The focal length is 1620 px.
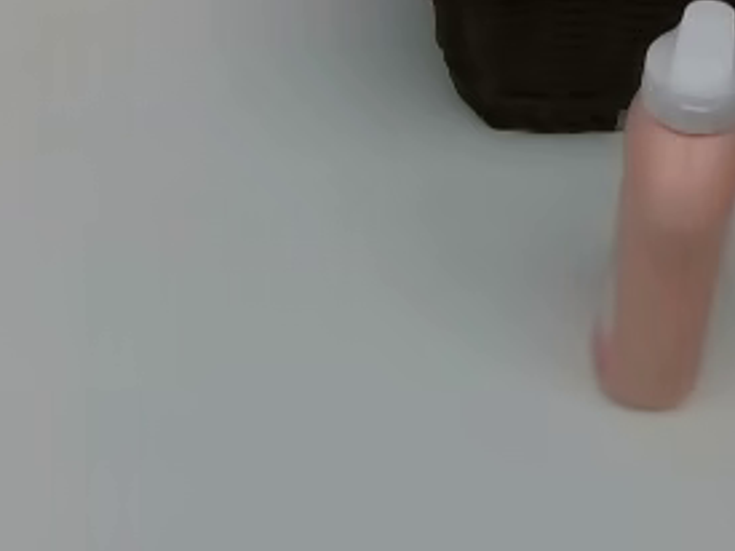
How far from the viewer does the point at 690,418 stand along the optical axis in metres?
0.462

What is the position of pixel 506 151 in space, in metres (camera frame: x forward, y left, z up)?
(0.542, -0.046, 0.041)

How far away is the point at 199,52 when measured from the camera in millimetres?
577

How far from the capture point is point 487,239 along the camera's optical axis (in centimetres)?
51.3

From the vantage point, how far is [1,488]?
44.7 centimetres

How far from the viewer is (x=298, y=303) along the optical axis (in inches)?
19.47

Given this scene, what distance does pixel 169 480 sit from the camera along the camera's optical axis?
44.8cm

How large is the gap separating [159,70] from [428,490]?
202mm

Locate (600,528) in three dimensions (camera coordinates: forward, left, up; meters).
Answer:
(0.436, -0.063, -0.068)

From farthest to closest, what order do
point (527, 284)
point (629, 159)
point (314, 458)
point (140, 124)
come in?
point (140, 124) > point (527, 284) > point (314, 458) > point (629, 159)

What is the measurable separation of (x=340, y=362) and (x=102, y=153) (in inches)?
4.76

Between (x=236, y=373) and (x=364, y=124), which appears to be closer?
(x=236, y=373)

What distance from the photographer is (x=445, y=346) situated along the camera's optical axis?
0.482 metres

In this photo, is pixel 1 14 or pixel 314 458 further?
pixel 1 14

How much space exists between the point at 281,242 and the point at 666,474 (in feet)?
0.473

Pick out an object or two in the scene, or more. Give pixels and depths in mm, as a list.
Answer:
- pink bottle (677, 217): 408 mm

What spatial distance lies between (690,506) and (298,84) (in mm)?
212

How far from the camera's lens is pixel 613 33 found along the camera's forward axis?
19.79 inches
